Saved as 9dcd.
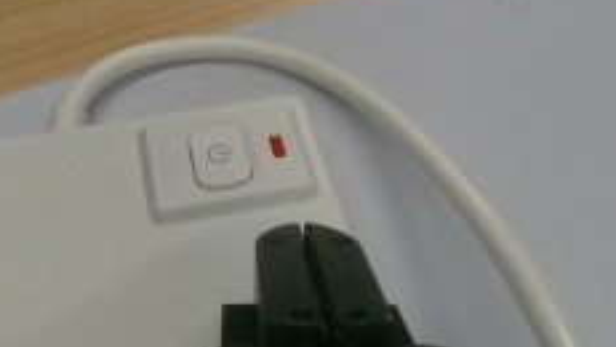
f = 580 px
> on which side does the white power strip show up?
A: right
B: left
B: left
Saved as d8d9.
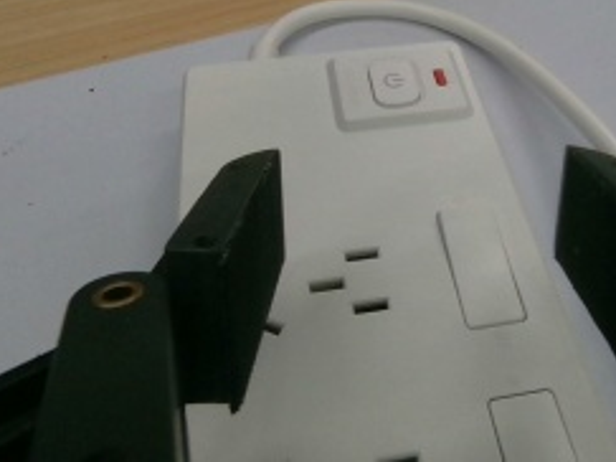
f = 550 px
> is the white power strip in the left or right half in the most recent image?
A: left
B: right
B: right
